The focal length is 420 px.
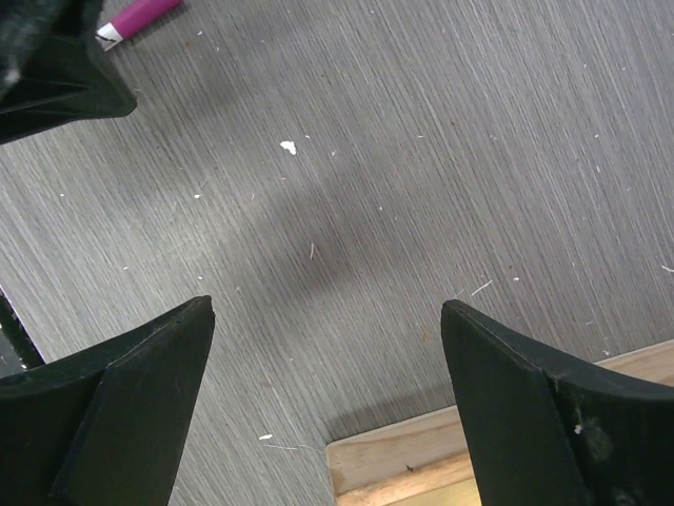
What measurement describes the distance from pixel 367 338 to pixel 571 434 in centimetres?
20.1

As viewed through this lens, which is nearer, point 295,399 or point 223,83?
point 223,83

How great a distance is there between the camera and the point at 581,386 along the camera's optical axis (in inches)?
2.67

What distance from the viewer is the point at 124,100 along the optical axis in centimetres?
19.6

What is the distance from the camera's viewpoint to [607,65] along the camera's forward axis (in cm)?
26.7

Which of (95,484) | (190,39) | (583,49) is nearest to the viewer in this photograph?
(95,484)

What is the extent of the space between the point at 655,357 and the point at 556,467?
0.945ft

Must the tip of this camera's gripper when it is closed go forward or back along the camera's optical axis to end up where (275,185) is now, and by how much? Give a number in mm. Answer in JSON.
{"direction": "forward", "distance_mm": 104}

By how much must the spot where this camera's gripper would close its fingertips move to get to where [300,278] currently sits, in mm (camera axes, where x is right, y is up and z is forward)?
(-17, 5, 111)

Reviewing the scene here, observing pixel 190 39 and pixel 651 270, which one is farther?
pixel 651 270

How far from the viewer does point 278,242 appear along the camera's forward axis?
257 millimetres

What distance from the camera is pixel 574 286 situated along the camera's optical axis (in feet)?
0.915

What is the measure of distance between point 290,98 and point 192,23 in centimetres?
7.0

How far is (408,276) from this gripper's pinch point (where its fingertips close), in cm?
12.8

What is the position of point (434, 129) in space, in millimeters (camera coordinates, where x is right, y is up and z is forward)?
(65, 81, 260)

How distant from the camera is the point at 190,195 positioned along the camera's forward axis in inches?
9.80

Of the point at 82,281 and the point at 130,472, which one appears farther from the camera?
the point at 82,281

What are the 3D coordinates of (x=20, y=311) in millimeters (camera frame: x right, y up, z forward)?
(-186, -32, 245)

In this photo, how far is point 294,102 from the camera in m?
0.250

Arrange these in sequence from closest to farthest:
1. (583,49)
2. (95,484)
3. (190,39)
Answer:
(95,484) < (190,39) < (583,49)

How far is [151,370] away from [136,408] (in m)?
0.010

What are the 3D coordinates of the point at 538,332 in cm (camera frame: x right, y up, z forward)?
(14.1, -5.1, 27.9)

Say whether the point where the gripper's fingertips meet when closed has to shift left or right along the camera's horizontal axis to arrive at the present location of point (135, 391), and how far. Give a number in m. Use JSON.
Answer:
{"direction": "left", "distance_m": 0.042}

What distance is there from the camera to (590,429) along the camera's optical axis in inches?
2.51

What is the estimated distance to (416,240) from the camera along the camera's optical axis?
0.265m

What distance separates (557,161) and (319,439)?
0.787ft

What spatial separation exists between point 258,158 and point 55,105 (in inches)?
4.21
